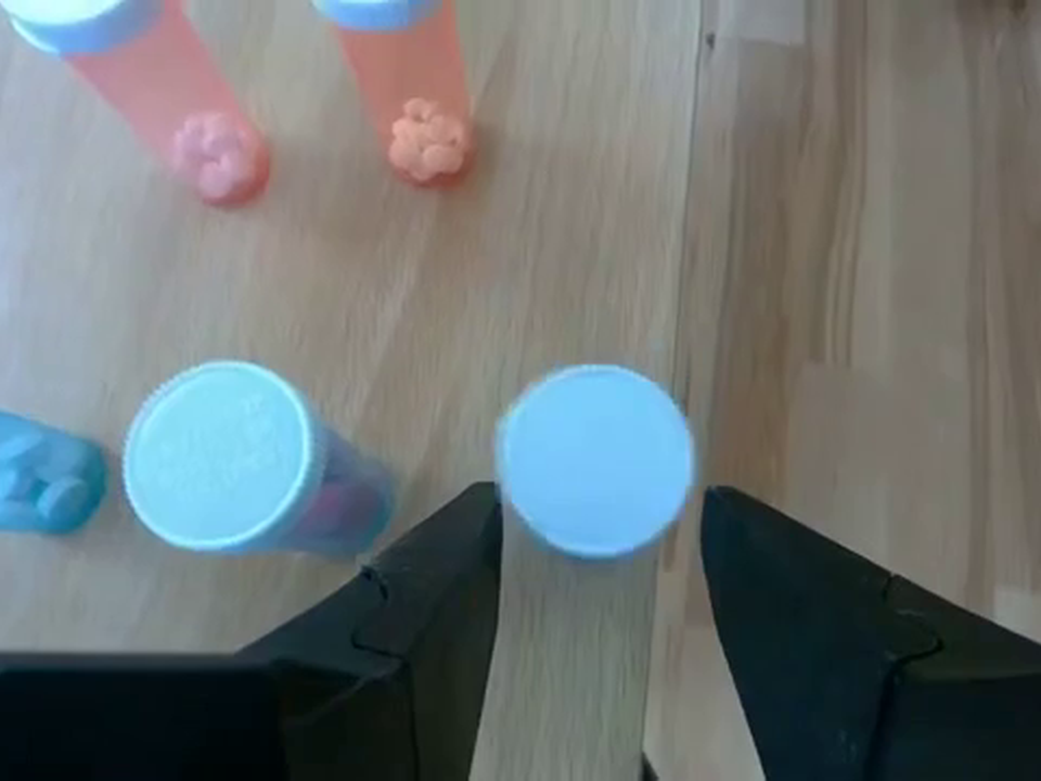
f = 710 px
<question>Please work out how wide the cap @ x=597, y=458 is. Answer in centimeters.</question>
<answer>Roughly 2.7 centimeters</answer>
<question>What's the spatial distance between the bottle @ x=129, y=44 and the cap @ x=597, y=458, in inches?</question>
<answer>Roughly 4.4 inches</answer>
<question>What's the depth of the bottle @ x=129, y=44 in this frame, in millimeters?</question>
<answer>Roughly 123 millimeters</answer>
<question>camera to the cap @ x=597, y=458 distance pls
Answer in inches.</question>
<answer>Roughly 3.9 inches</answer>
